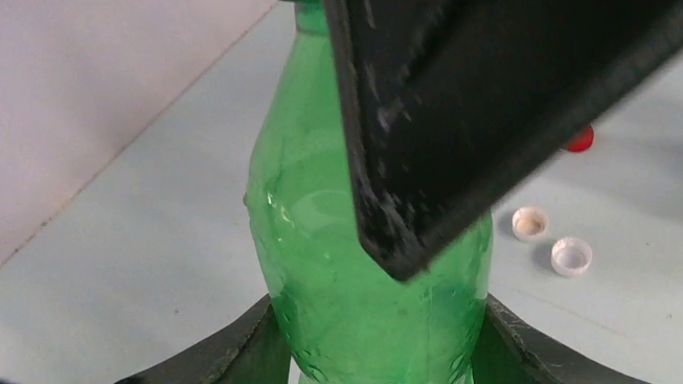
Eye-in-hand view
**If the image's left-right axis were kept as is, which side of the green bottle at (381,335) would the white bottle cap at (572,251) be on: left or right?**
right

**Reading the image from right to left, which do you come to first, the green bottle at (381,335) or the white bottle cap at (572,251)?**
the white bottle cap

